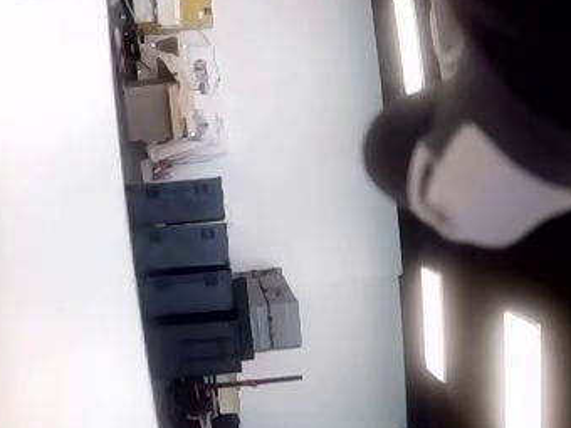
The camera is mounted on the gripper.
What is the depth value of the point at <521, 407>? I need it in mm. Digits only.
3416

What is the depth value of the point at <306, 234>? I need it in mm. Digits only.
4705

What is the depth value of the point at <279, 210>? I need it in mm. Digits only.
4659

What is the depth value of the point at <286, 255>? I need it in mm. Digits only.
4694

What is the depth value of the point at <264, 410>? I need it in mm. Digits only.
4760

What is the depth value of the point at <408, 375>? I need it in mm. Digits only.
4924

